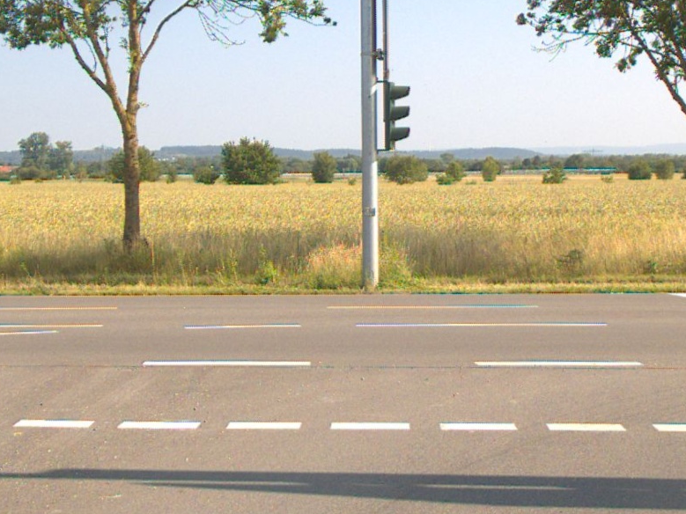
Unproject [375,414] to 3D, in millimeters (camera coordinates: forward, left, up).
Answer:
(9751, -224, -1025)

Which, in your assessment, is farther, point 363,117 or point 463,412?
point 363,117

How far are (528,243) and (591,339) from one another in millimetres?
23159

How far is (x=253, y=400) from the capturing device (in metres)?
10.5

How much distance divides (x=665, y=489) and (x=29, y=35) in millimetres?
31888

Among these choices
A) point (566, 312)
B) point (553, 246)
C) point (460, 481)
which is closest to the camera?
point (460, 481)

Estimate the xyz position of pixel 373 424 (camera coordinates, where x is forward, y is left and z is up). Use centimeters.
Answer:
(933, -20, -104)

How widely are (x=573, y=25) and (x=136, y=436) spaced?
31.1 m

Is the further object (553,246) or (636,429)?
(553,246)

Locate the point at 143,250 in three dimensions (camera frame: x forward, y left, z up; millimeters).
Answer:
(33331, 4659, 150)

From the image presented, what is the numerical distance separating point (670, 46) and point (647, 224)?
7.11 metres

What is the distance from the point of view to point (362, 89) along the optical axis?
2490cm

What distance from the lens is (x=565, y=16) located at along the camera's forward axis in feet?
125

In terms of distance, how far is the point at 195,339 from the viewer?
598 inches

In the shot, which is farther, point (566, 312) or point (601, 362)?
point (566, 312)

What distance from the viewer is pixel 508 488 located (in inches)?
289

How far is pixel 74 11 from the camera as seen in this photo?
32.5 m

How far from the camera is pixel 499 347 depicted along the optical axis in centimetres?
1421

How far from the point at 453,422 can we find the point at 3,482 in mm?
3148

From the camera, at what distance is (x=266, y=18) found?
3446 cm

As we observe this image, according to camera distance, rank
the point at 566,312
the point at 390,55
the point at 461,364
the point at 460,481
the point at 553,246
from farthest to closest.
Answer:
the point at 553,246
the point at 390,55
the point at 566,312
the point at 461,364
the point at 460,481

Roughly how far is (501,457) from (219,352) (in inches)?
234

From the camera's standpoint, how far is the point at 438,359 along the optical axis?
13.1 meters
